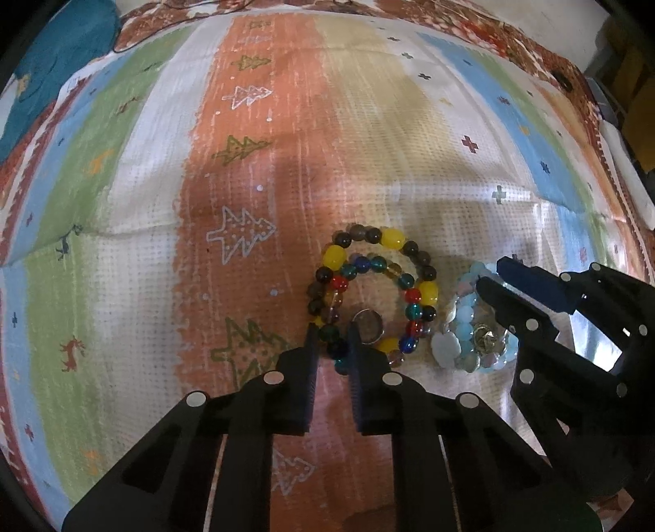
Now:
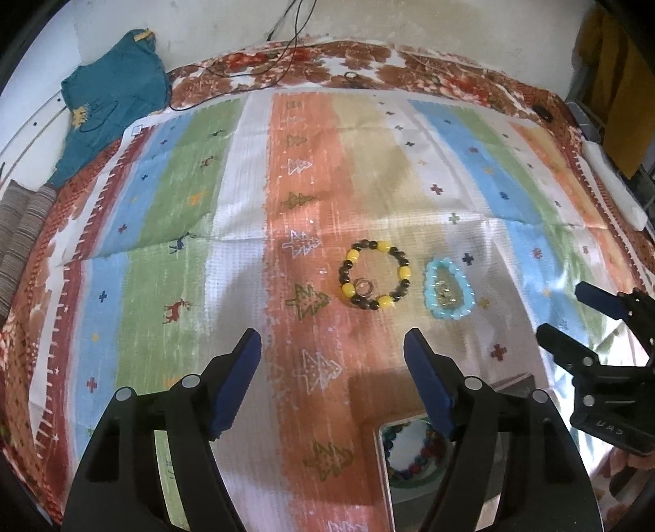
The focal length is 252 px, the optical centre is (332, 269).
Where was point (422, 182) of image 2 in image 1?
[449, 130]
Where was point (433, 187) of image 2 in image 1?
[465, 140]
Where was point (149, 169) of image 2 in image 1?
[67, 130]
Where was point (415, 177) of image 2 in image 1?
[439, 120]
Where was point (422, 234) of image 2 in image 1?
[454, 217]
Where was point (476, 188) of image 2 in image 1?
[516, 152]
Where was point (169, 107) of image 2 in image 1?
[111, 51]
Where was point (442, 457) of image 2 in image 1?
out of view
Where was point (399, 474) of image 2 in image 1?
out of view
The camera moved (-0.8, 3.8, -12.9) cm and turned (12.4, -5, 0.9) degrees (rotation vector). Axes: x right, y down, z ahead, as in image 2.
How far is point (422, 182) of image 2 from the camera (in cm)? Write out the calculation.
In image 1: (449, 130)
Lens distortion: too large to triangulate
Depth ≈ 32.2 cm
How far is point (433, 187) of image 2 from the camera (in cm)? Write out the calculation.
In image 1: (465, 140)
Lens distortion: too large to triangulate
Depth ≈ 31.8 cm
